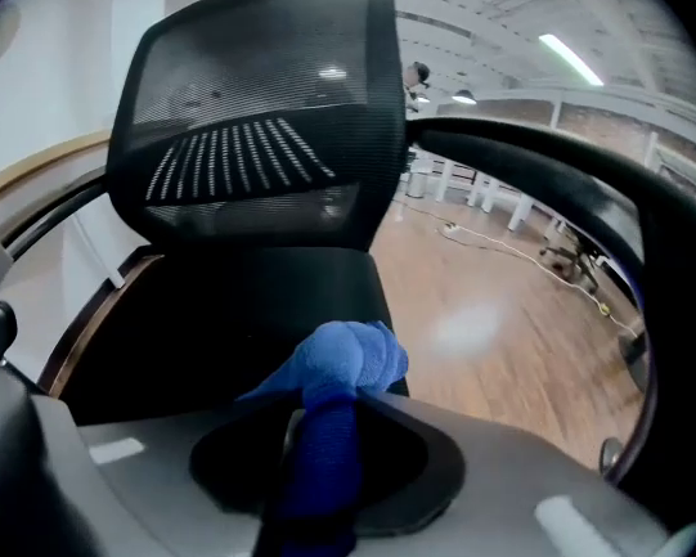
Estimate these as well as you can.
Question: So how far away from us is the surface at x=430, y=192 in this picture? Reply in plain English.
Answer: The surface at x=430, y=192 appears at a camera distance of 2.49 meters.

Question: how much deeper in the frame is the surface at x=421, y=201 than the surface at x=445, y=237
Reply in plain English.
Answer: The front-to-back separation from the surface at x=445, y=237 back to the surface at x=421, y=201 is 0.67 meters.

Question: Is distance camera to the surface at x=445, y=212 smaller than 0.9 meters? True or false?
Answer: false

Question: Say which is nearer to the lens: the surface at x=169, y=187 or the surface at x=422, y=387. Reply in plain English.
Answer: When the surface at x=169, y=187 and the surface at x=422, y=387 are compared by distance to the camera, the closer is the surface at x=169, y=187.

